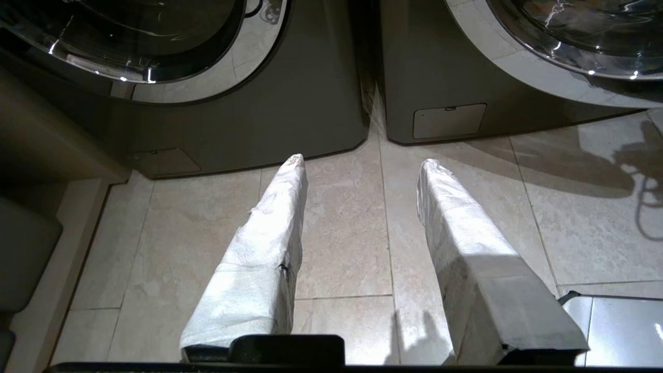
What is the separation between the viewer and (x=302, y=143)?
2.904ft

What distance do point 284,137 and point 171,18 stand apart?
363 mm

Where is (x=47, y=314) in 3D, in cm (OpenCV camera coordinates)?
(-72.0, 31.7, 86.2)

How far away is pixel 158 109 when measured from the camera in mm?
737

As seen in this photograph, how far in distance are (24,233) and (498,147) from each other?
4.069 feet

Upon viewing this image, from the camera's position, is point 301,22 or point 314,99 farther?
point 314,99

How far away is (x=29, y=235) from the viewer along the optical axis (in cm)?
88.3

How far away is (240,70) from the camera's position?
0.642m

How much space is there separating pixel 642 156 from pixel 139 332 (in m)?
1.287

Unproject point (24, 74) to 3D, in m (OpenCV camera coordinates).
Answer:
(-0.604, -0.230, 0.668)

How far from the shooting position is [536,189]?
79.6cm

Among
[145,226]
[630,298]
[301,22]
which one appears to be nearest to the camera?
[630,298]

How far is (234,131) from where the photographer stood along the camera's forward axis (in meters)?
0.818

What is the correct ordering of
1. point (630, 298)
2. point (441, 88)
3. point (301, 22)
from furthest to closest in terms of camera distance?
point (441, 88) > point (301, 22) > point (630, 298)

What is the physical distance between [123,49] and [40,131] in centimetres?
40.5

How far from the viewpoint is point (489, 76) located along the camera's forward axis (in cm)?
69.2

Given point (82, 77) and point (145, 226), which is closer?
point (82, 77)

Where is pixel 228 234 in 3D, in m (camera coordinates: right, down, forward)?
(-0.272, 0.117, 0.909)

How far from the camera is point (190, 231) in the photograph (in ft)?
3.080

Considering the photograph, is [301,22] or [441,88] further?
[441,88]

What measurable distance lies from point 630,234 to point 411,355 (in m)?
0.536

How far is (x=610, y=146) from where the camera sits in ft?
2.663

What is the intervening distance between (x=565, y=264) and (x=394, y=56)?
0.562 metres
